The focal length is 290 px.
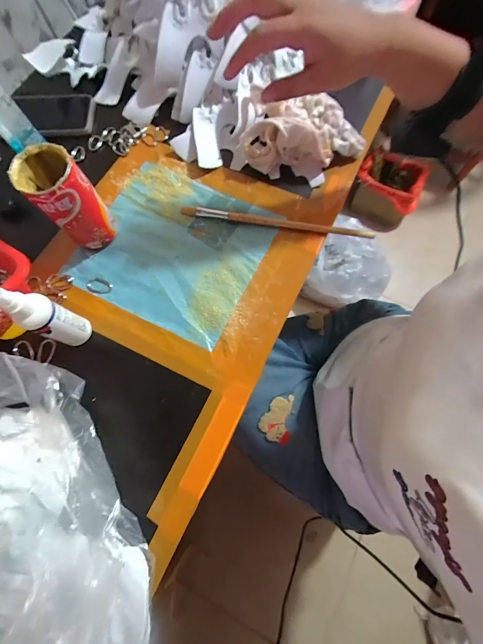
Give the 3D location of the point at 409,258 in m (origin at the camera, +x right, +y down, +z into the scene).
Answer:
(0.714, -0.269, 1.233)

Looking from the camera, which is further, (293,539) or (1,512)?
(293,539)

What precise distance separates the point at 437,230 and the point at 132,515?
4.516ft

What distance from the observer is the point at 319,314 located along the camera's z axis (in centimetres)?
55.6

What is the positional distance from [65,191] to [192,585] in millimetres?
1075

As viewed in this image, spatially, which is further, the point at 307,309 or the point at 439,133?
the point at 307,309

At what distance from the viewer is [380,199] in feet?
4.079

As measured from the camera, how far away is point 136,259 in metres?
0.405

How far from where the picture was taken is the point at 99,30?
494 mm

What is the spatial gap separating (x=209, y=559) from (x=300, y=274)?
959 mm

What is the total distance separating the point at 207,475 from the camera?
13.17 inches

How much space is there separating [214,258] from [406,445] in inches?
12.01

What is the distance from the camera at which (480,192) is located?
132.0cm

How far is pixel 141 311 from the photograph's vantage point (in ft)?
1.269

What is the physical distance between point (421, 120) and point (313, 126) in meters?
0.136

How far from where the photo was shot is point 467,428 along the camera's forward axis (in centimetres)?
19.9

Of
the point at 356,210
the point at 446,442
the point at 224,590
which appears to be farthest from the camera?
the point at 356,210

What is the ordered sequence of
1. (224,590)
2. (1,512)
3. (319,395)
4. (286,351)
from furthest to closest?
1. (224,590)
2. (286,351)
3. (319,395)
4. (1,512)

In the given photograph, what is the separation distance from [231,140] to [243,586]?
3.826 ft

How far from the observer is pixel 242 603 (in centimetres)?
87.2

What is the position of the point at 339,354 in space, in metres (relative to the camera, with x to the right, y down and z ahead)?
(0.155, 0.051, 0.459)

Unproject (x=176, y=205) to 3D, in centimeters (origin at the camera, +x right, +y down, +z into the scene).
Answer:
(-9.5, -17.1, 42.5)
